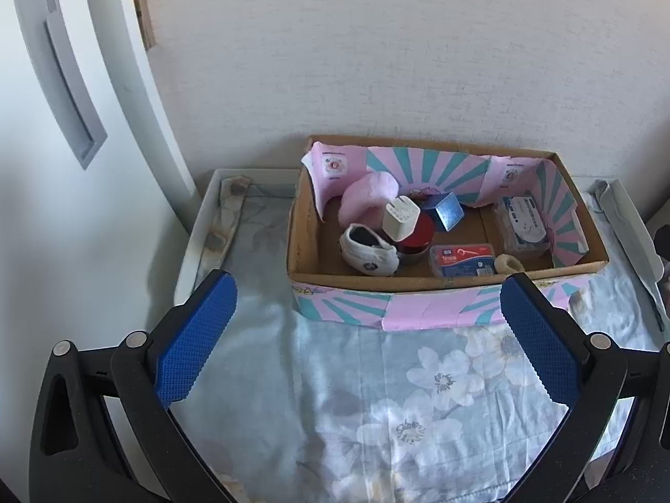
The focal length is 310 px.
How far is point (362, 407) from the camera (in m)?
0.272
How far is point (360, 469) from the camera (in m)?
0.237
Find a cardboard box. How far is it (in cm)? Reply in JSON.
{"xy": [303, 253], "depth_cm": 29.6}
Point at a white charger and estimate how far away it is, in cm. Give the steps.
Position in the image: (399, 219)
Edge pixels: (391, 239), (407, 197)
Apparent span = sqrt((407 - 391)^2 + (239 - 197)^2) = 45 px
Physical span ≈ 4.8 cm
Depth = focal length * physical span / apparent span = 310 * 4.8 / 45 = 33.1 cm
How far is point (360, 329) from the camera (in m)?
0.325
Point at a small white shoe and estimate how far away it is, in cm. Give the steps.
Position in the image: (367, 253)
Edge pixels: (355, 269), (381, 236)
Apparent span = sqrt((381 - 355)^2 + (269 - 236)^2) = 42 px
Physical span ≈ 4.4 cm
Depth = focal length * physical span / apparent span = 310 * 4.4 / 42 = 32.5 cm
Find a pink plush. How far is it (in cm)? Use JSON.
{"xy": [367, 191], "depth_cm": 34.7}
